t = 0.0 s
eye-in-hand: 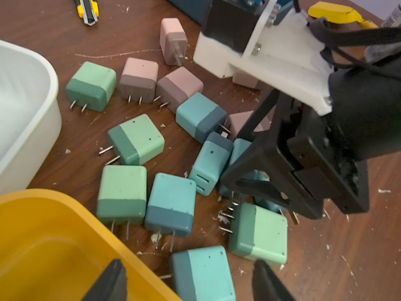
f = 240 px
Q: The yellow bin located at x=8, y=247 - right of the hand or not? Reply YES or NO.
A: NO
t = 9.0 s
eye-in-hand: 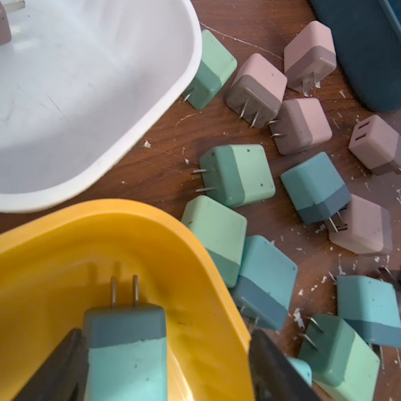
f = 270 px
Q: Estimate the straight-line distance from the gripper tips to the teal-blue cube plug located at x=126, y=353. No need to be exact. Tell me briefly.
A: 2 inches from the fingertips.
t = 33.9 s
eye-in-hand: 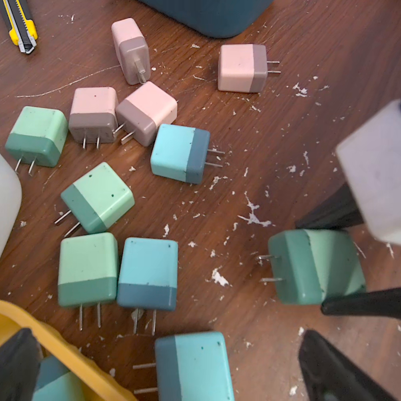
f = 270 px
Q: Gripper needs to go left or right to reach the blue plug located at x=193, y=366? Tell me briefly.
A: Right, I think.
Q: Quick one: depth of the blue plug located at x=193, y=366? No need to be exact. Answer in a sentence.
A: That's 6 inches.
